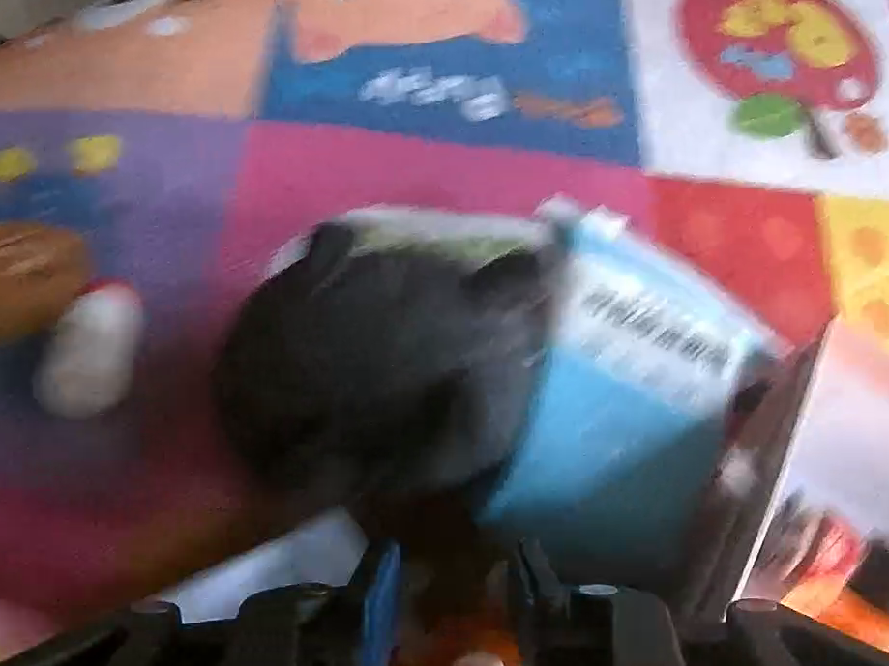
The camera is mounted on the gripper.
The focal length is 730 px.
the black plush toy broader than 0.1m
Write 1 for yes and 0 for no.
0
